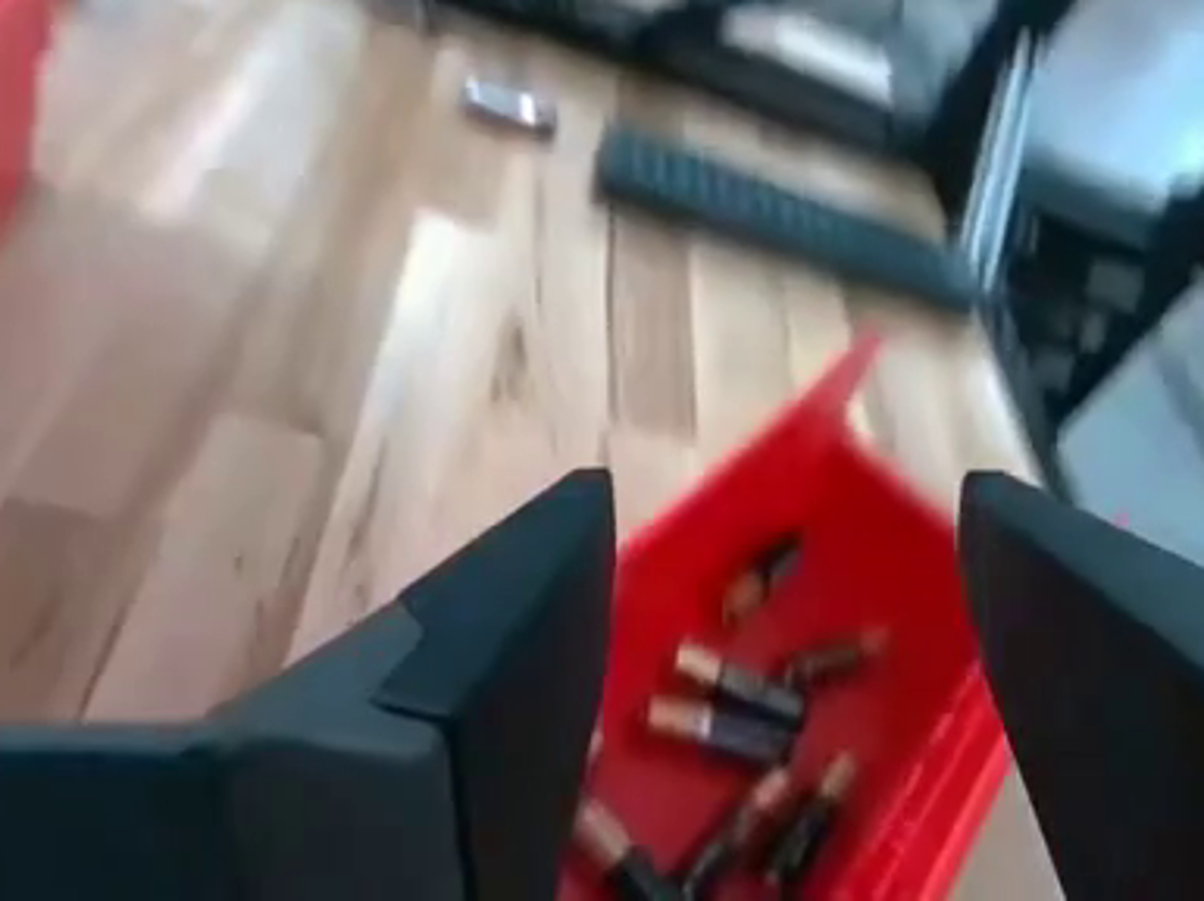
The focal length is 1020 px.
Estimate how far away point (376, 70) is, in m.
0.528
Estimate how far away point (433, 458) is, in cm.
36.2
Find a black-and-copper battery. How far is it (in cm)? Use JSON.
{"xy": [736, 683], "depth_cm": 32.5}
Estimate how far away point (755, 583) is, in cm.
36.1
